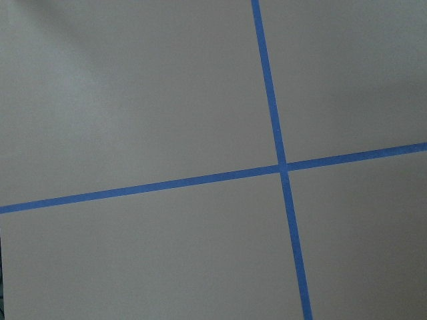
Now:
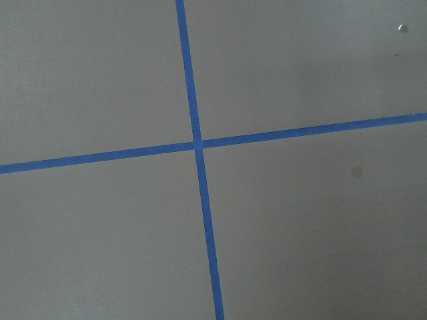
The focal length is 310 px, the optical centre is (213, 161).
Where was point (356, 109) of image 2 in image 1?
out of view
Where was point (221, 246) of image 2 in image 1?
[311, 268]
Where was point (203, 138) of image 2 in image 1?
[287, 161]
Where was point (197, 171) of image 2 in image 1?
[283, 193]
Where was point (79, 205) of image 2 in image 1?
[173, 226]
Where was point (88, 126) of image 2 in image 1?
[181, 153]
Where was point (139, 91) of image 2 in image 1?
[226, 120]
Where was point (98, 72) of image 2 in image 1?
[189, 105]
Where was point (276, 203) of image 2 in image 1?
[366, 224]
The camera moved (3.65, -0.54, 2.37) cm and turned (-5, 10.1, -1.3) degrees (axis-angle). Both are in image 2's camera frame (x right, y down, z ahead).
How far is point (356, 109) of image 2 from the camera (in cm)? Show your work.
Same point in image 1: out of view, so can't triangulate
Depth ≈ 38.3 cm
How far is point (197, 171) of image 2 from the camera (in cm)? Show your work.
Same point in image 1: (283, 193)
Lens distortion: small
Without the rotation = (283, 193) rotated by (5, -10.1, 1.3) degrees = (227, 166)
Parallax in x = 227 - 197 = 30 px
Pixels from centre = 227 - 213 = 14 px
Depth = (focal length * move right - pixels from centre * move ahead) / parallax = (310 * 3.65 - 14 * 2.37) / 30 = (1131.5 - 33.18) / 30 = 1098.32 / 30 = 36.6 cm
